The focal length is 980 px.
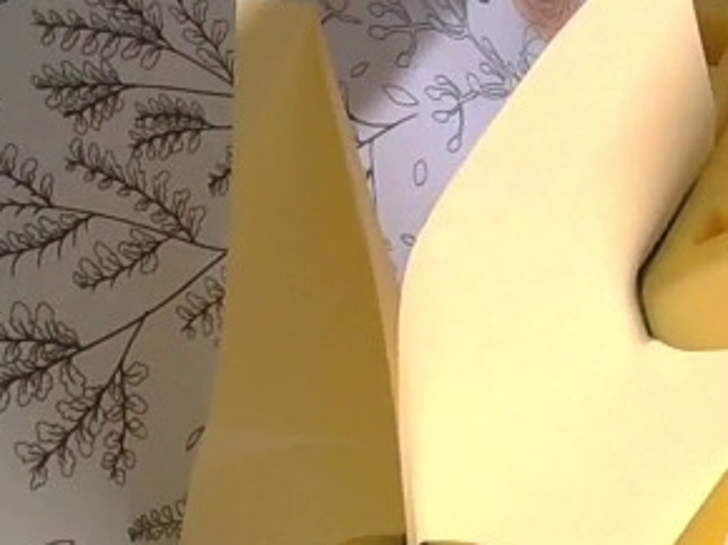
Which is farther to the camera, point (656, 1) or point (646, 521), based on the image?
point (646, 521)

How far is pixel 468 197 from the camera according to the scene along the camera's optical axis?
10.6cm

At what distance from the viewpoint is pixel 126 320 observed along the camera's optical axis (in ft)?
0.503

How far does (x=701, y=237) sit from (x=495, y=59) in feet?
0.409

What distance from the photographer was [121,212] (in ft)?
0.509

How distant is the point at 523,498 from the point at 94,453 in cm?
6.3

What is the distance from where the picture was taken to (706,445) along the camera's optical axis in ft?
0.543

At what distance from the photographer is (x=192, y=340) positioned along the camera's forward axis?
6.37 inches

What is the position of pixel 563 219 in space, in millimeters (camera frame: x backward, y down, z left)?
(-118, -6, -24)

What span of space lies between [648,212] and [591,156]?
0.058 ft

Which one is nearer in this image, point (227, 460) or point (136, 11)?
point (227, 460)

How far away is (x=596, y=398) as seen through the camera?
0.447ft

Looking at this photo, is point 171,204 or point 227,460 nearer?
point 227,460

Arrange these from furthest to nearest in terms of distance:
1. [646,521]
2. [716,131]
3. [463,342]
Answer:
[646,521]
[716,131]
[463,342]

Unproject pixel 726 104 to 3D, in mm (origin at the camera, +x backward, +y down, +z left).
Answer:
(-133, -23, -50)

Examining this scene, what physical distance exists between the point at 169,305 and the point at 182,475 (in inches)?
1.07

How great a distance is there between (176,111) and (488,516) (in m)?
0.086

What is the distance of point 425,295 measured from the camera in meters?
0.105

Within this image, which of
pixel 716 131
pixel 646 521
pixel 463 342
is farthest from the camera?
pixel 646 521

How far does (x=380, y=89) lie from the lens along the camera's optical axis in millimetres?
207

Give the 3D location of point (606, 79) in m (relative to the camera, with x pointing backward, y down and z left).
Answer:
(-0.113, -0.023, -0.028)

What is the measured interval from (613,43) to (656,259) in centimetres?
3.4

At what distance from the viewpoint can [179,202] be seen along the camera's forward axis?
6.46 inches
